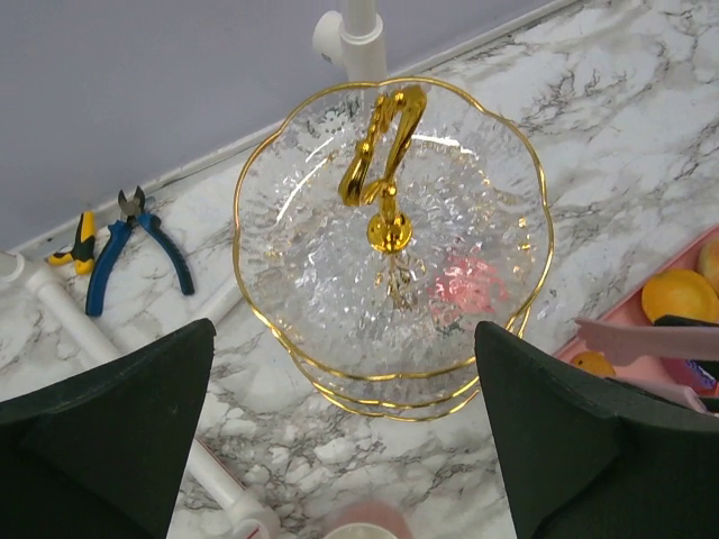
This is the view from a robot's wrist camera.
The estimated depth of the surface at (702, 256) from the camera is 40.8 centimetres.
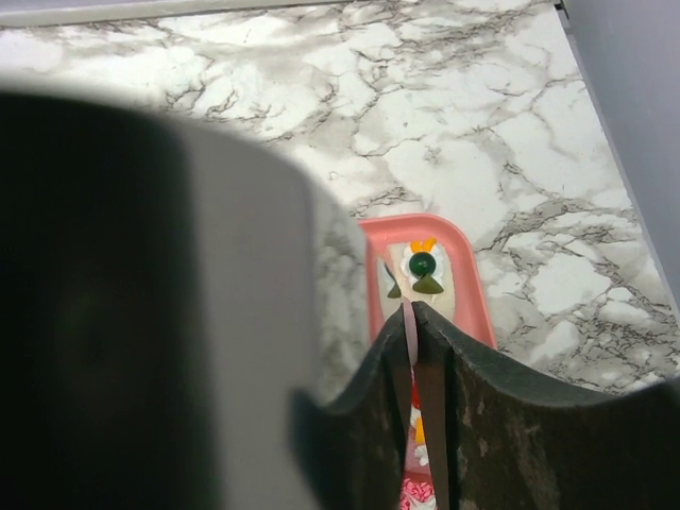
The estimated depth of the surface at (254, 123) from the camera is 32.0 centimetres.
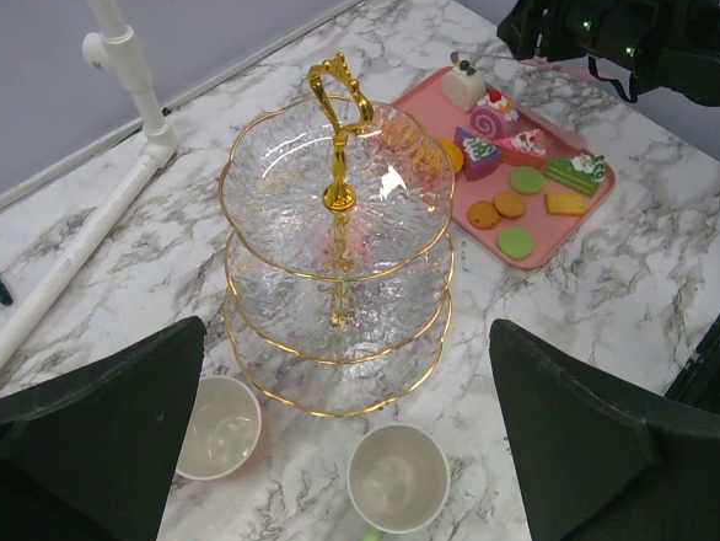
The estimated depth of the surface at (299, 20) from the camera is 78.4 centimetres.
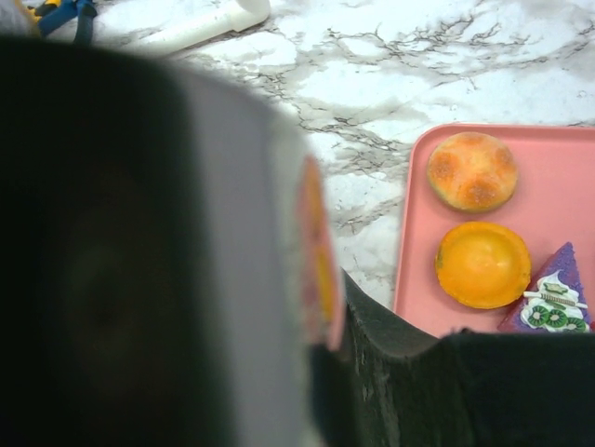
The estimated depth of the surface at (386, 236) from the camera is 30.7 centimetres.
